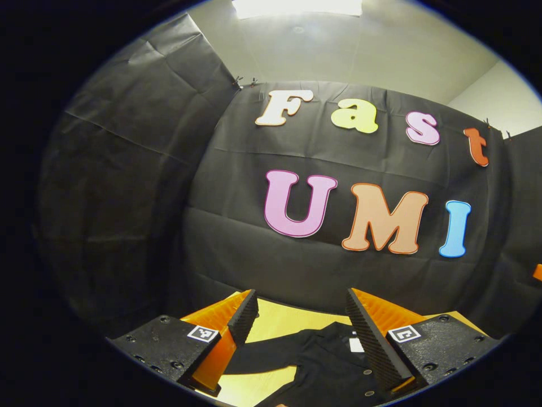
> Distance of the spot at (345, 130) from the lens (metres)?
0.693 m
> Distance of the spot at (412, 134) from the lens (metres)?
0.567 m
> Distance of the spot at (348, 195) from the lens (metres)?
0.643 m
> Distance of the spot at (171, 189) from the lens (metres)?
0.760 m
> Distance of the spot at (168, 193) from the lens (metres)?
0.742 m
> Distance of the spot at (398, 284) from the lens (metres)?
0.514 m
